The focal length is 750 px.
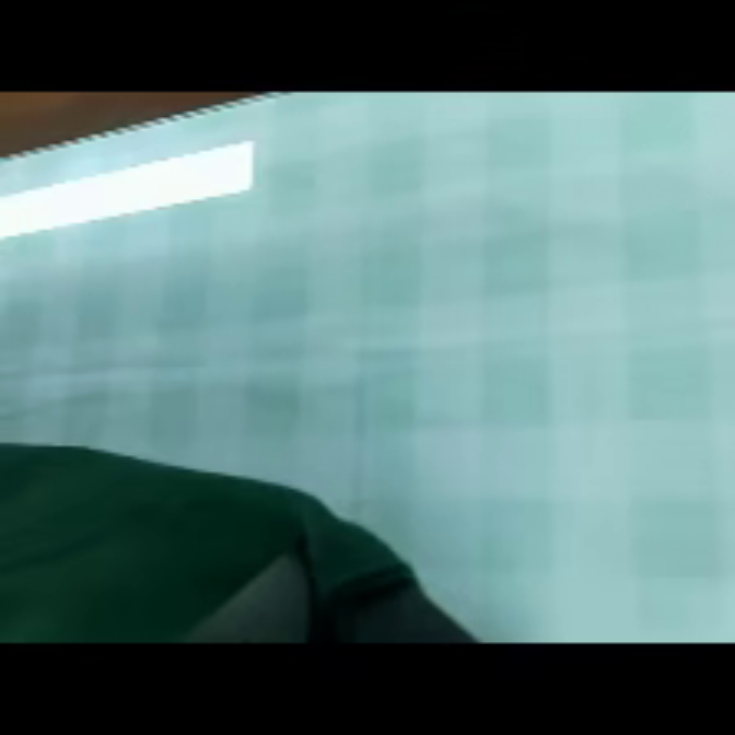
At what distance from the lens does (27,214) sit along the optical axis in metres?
0.62

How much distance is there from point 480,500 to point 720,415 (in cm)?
13.0

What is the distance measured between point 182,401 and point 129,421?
0.04 meters

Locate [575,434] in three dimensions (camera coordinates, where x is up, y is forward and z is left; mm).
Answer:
(-15, 413, -141)

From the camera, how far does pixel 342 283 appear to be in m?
0.49

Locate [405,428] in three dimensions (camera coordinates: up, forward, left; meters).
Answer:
(-0.012, 0.455, -0.052)

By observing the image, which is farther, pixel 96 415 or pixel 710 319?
pixel 96 415

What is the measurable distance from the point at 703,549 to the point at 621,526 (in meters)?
0.04

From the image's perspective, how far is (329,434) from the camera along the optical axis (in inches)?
18.66

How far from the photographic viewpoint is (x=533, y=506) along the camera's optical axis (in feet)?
1.35

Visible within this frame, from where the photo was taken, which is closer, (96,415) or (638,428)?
(638,428)

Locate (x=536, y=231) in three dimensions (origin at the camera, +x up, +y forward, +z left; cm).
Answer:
(10.6, 45.1, -13.0)

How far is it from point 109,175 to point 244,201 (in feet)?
0.43

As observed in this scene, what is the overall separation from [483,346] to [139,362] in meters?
0.25

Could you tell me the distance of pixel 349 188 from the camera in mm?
510

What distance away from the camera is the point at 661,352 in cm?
40.6

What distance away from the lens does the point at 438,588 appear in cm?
42.3

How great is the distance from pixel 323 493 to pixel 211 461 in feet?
0.28

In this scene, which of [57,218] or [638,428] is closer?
[638,428]

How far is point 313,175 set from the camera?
523 millimetres

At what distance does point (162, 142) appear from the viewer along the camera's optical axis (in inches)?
22.90
